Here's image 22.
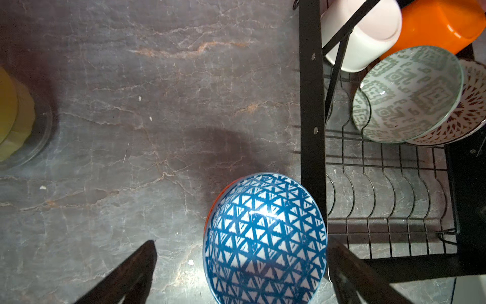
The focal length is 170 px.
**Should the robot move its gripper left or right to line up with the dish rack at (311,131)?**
right

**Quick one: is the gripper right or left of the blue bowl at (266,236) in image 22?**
left

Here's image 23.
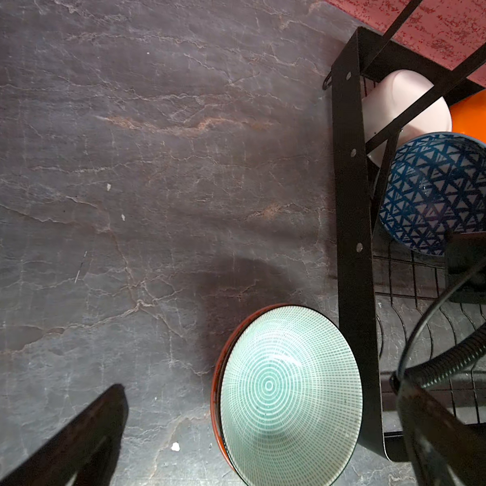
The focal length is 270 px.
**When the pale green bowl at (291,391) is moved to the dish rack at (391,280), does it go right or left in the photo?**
right

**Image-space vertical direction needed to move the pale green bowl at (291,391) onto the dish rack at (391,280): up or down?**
up

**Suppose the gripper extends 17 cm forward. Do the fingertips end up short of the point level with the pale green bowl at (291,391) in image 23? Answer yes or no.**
no

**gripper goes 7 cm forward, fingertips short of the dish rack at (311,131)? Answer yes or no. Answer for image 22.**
yes

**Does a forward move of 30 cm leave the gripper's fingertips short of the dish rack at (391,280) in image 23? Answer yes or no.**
no

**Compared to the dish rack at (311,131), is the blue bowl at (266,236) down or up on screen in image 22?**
down

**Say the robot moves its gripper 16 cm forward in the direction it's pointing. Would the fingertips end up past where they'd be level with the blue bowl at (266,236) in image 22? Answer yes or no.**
yes

